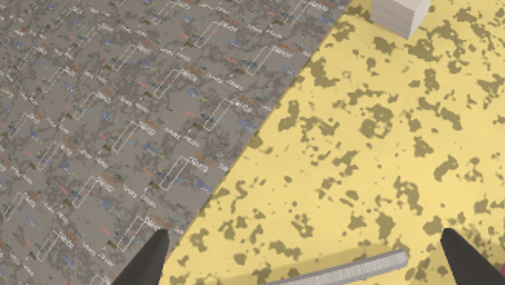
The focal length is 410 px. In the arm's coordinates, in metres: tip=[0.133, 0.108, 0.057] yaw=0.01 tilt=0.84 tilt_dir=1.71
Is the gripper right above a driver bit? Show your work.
Driver bit: at (311, 281)
Where the gripper would land if lowered vertically: (315, 257)
Gap right in the image ≈ -0.002 m
Gap up in the image ≈ -0.010 m
Image right, in the arm's axes = (cos(yaw), sin(yaw)) = (cos(0.01), sin(0.01)) = (1.000, 0.010)
Image up, in the arm's axes = (-sin(yaw), cos(yaw)) = (-0.010, 1.000)
Move = gap right × image right + gap up × image up = -0.002 × (1.000, 0.010) + (-0.010) × (-0.010, 1.000) = (-0.002, -0.010) m
Target = tip + move = (0.133, 0.108) + (-0.002, -0.010) = (0.131, 0.098) m
Length of the move = √((-0.002)² + (-0.010)²) = 0.010 m
Lined up (within 0.02 m)? 0.010 < 0.02, so yes
